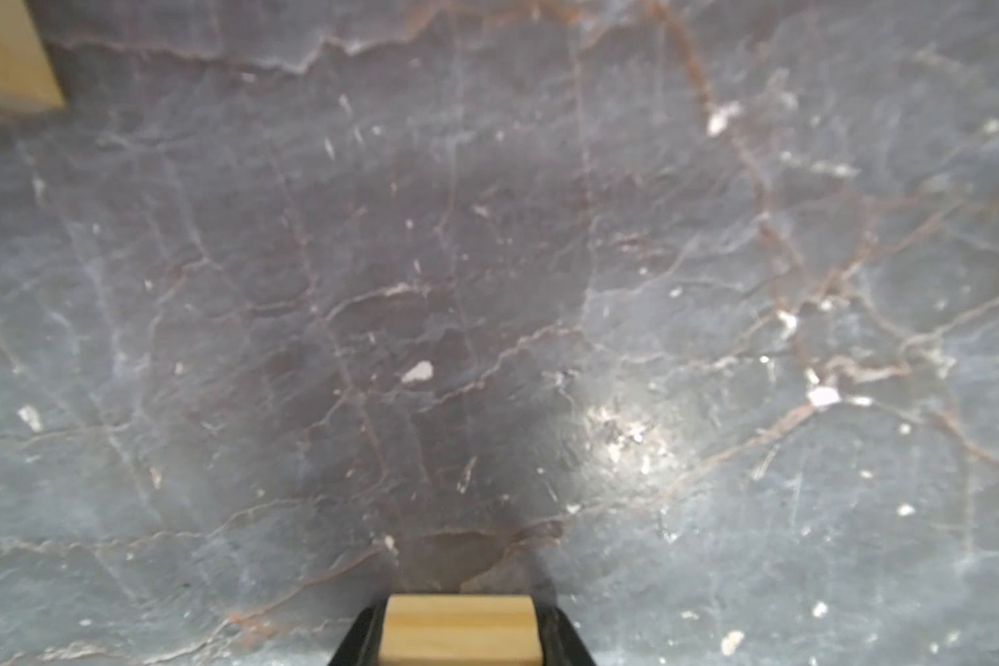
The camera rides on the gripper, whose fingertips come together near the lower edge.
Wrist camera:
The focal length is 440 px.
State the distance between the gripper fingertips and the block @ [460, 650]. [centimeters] 1.5
